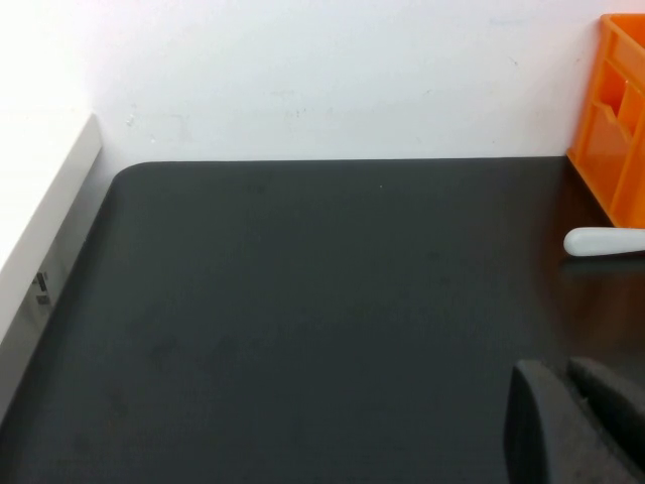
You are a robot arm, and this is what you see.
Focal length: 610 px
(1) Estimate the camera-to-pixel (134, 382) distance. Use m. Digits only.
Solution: 0.363
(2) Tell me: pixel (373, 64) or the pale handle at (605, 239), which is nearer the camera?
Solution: pale handle at (605, 239)
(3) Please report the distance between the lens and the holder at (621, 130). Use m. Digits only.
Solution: 0.475
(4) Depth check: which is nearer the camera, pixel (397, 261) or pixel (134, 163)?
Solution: pixel (397, 261)
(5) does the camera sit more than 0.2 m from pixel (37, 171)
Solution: yep
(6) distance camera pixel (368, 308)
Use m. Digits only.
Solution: 0.411
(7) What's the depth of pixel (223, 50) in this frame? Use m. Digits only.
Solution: 0.512
